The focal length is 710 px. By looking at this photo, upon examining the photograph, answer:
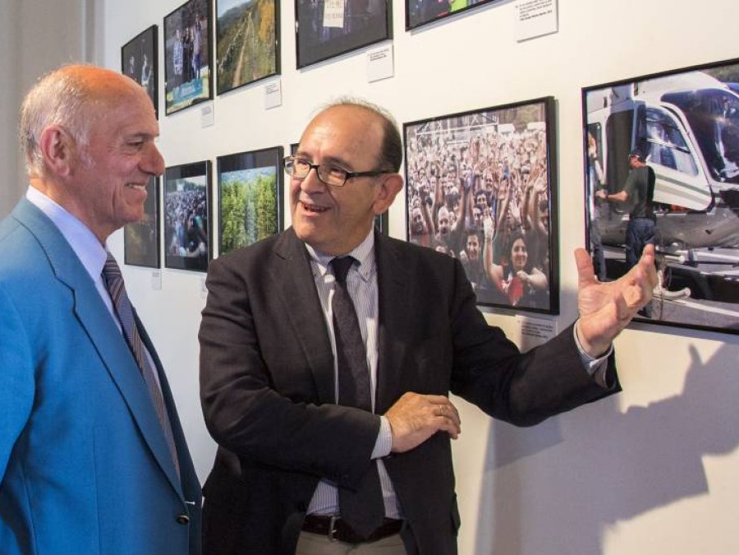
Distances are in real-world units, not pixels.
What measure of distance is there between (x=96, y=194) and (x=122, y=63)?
346 centimetres

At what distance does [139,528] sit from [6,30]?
15.5ft

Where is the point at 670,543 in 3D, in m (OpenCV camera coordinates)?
(0.67, 0.59, 1.56)

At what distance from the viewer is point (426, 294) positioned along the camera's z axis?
1769 millimetres

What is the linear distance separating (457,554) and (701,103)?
1.27 metres

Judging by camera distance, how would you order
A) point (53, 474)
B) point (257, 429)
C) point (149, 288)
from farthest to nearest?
point (149, 288) > point (257, 429) > point (53, 474)

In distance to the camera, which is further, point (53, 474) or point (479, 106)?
point (479, 106)

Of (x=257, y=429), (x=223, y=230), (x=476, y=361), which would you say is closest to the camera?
(x=257, y=429)

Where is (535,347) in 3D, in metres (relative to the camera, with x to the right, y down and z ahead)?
(0.41, 0.17, 1.75)

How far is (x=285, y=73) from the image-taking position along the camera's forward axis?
286 centimetres

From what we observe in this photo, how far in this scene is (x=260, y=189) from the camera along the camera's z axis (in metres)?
3.04

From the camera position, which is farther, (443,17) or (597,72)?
(443,17)

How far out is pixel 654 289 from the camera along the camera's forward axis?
1536 mm

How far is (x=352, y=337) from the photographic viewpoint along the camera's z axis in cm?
166

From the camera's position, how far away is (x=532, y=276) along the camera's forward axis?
1.82 m

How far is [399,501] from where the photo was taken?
1612mm

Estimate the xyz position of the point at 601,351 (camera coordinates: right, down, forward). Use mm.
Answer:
(506, 161, 1524)

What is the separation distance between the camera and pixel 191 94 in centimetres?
367

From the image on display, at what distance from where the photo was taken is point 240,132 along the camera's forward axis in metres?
3.24

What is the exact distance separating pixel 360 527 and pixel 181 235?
2.56m

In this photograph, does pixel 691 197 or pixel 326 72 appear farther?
pixel 326 72

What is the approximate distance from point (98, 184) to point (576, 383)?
1.09 metres

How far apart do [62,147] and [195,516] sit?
839mm
